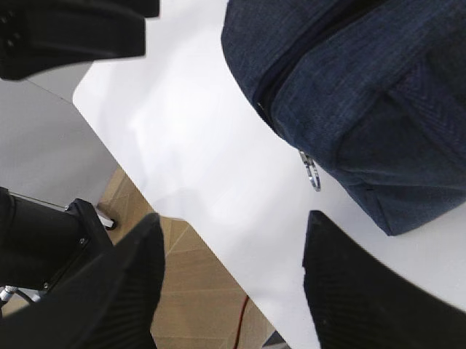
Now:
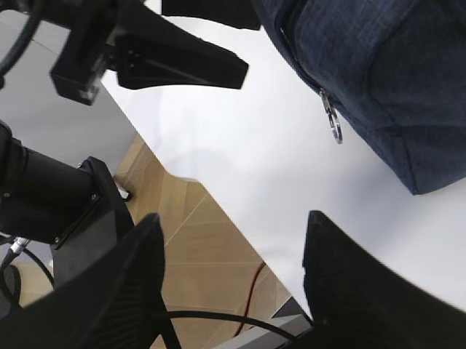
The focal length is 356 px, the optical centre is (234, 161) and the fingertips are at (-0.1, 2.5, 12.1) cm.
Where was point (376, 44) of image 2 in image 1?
[340, 135]
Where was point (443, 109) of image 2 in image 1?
[403, 177]
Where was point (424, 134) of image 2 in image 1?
[392, 190]
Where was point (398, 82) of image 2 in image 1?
[362, 161]
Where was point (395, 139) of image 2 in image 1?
[367, 192]
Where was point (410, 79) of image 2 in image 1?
[372, 159]
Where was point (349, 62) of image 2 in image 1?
[319, 145]
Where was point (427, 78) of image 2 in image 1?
[387, 158]
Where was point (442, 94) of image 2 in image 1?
[401, 168]
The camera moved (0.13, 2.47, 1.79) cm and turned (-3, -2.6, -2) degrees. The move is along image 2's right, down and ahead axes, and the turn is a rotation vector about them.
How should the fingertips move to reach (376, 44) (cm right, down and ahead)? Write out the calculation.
Same point in image 1: (340, 135)
Lens distortion: small
With the camera's turn undone = (340, 135) rotated by (3, 2.6, 2) degrees = (360, 120)
Parallax in y = 120 - 44 = 76 px
Pixels from centre = 120 - 161 = -41 px
Depth = (focal length × move down - pixels from centre × move ahead) / parallax = (356 × 2.47 - (-41) × 1.79) / 76 = (879.32 - (-73.39)) / 76 = 952.71 / 76 = 12.5 cm
Right of the camera = (x - centre x) × depth / focal length = (376 - 234) × 12.5 / 356 = 5.0 cm
Down from the camera = (y - centre y) × depth / focal length = (44 - 161) × 12.5 / 356 = -4.1 cm
Offset = (right, down, depth) - fingertips = (5.0, -4.1, 12.5) - (-0.1, 2.5, 12.1) = (5.1, -6.6, 0.4) cm
Would closing now pinch that exact spot? no
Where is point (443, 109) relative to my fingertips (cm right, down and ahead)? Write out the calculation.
Same point in image 1: (403, 177)
Lens distortion: small
With the camera's turn undone = (403, 177) rotated by (3, 2.6, 2) degrees = (423, 165)
Parallax in y = 165 - 109 = 56 px
Pixels from centre = 165 - 161 = 4 px
Depth = (focal length × move down - pixels from centre × move ahead) / parallax = (356 × 2.47 - 4 × 1.79) / 56 = (879.32 - 7.16) / 56 = 872.16 / 56 = 15.6 cm
Right of the camera ≈ 9.0 cm
Down from the camera ≈ -2.3 cm
Offset = (right, down, depth) - fingertips = (9.0, -2.3, 15.6) - (-0.1, 2.5, 12.1) = (9.1, -4.8, 3.5) cm
Would closing now pinch that exact spot? no
